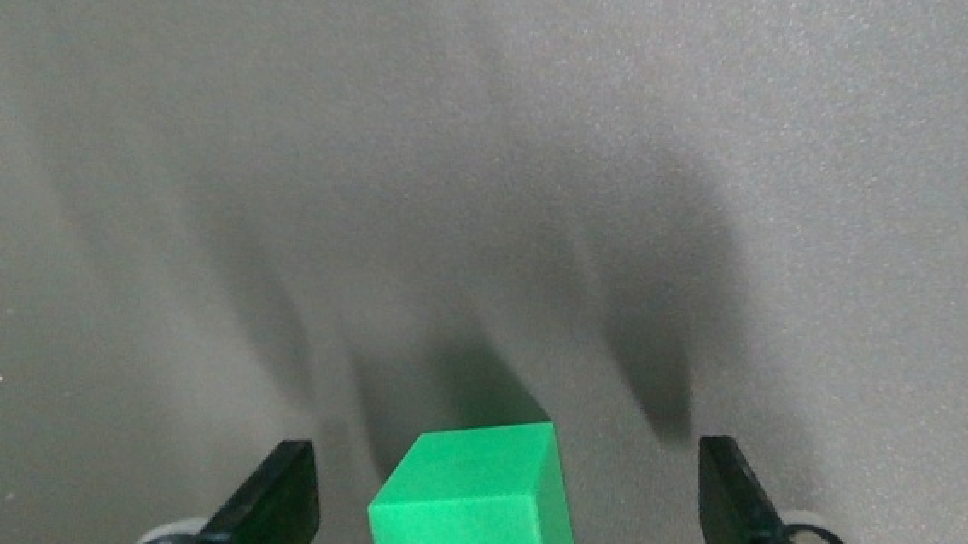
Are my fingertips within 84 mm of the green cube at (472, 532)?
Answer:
yes
